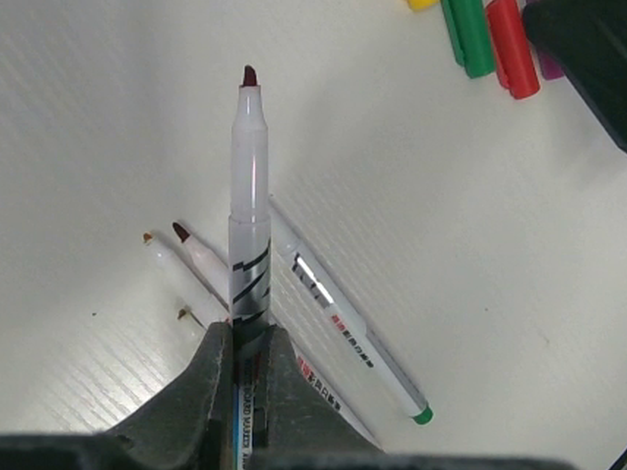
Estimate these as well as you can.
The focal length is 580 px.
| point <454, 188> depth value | 24.3cm |
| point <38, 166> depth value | 17.5cm |
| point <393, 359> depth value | 23.5cm |
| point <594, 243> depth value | 28.2cm |
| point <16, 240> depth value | 17.4cm |
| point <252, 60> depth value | 20.0cm |
